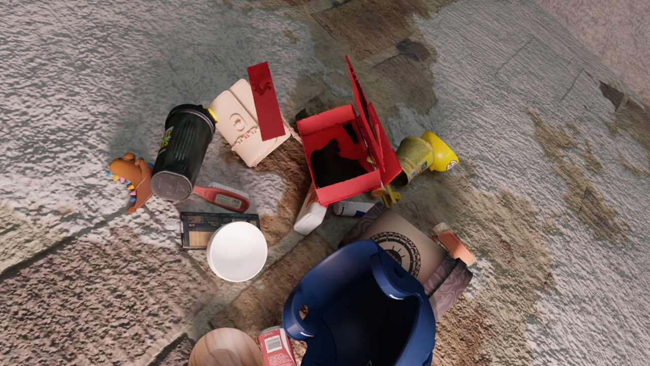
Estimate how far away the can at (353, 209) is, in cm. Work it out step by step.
Edges: (333, 204), (371, 208)
Actual size parallel to the image plane ~ 8.5 cm
Apparent size = sqrt((371 - 333)**2 + (208 - 204)**2) = 38 px
Focal length ~ 470 px
Depth = focal length * actual size / apparent size = 470 * 8.5 / 38 = 105.1 cm
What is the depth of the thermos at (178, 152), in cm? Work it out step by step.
Edges: (197, 104), (165, 199)
Actual size parallel to the image plane ~ 18.5 cm
Apparent size = sqrt((197 - 165)**2 + (199 - 104)**2) = 100 px
Depth = focal length * actual size / apparent size = 470 * 18.5 / 100 = 87.0 cm
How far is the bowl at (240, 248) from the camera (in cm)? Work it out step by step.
Edges: (206, 251), (267, 251)
Actual size parallel to the image plane ~ 10.9 cm
Apparent size = 267 - 206 = 61 px
Depth = focal length * actual size / apparent size = 470 * 10.9 / 61 = 84.0 cm
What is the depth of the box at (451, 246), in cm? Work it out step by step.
Edges: (433, 226), (472, 265)
Actual size parallel to the image plane ~ 11.9 cm
Apparent size = sqrt((472 - 433)**2 + (265 - 226)**2) = 55 px
Depth = focal length * actual size / apparent size = 470 * 11.9 / 55 = 101.7 cm
